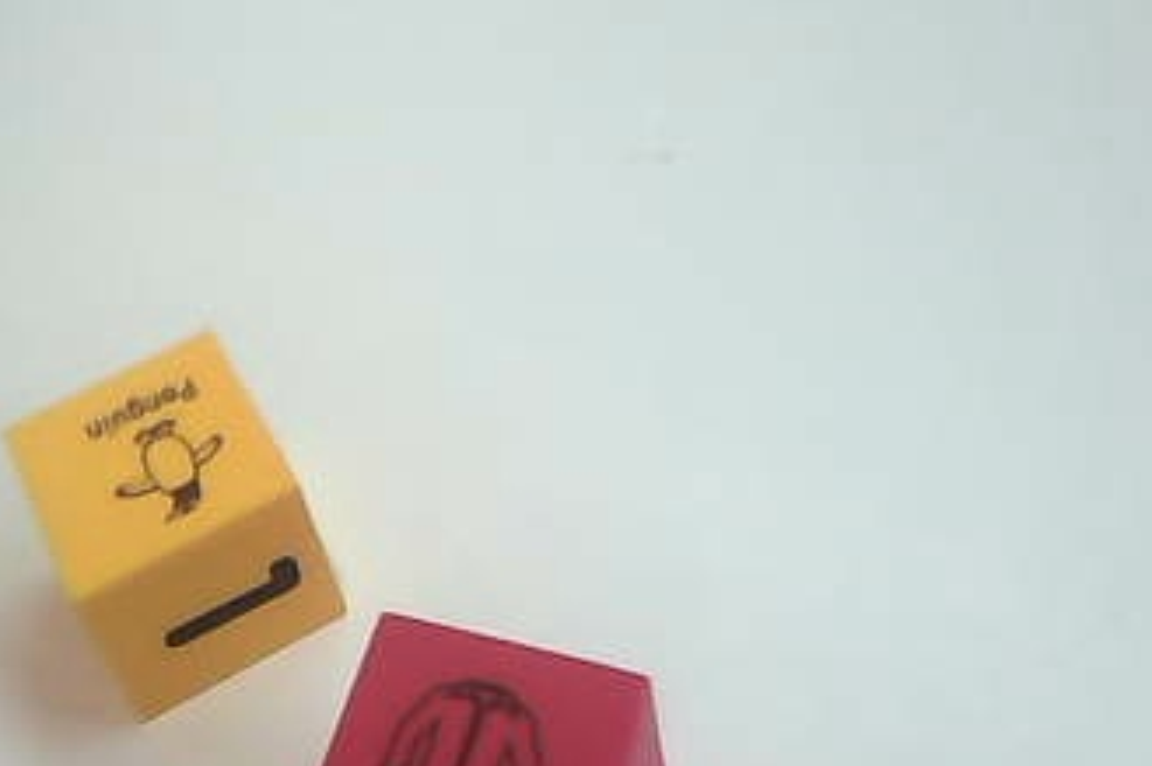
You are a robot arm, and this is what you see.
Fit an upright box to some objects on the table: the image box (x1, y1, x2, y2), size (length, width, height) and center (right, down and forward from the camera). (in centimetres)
yellow cube: [7, 332, 343, 717]; [5.0, 4.9, 5.1]; [-8.4, 3.3, 34.0] cm

